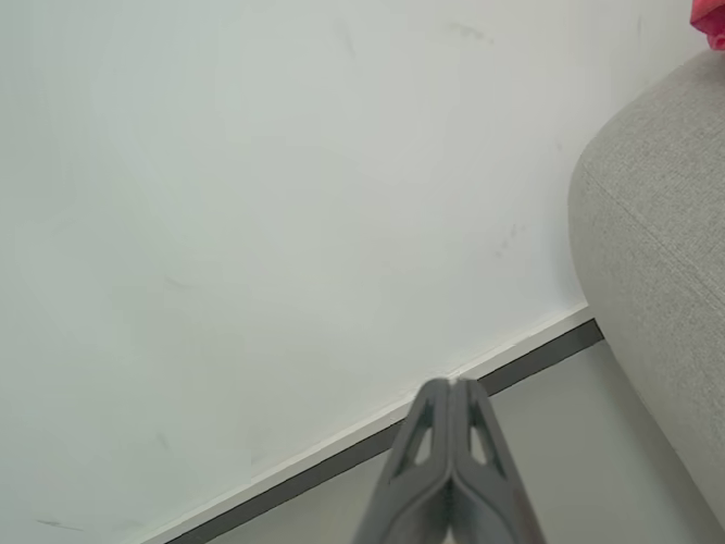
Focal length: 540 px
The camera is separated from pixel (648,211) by 12.7in.
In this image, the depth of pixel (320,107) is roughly 23.0in.
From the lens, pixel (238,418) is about 30.6in away.
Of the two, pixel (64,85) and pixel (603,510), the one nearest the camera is pixel (603,510).
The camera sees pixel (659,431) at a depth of 21.2in.
